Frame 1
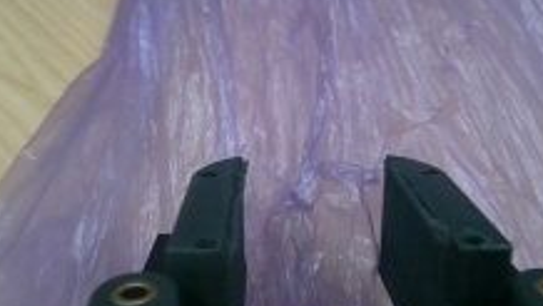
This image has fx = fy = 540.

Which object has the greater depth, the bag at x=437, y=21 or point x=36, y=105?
The bag at x=437, y=21
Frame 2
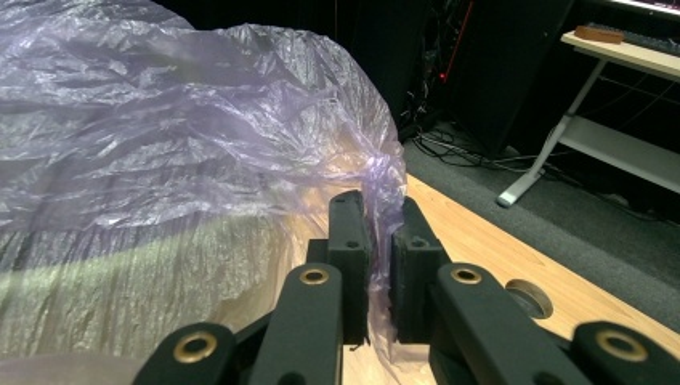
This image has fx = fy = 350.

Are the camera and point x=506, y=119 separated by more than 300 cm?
Nope
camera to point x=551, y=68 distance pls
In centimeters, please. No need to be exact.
About 146 cm
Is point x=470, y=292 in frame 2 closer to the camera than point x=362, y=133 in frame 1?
Yep
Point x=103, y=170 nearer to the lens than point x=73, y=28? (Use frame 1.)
Yep
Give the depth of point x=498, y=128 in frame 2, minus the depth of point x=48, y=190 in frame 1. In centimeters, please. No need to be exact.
155 cm
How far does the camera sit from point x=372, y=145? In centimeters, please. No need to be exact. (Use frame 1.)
About 13 cm
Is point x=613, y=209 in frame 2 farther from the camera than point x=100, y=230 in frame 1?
Yep
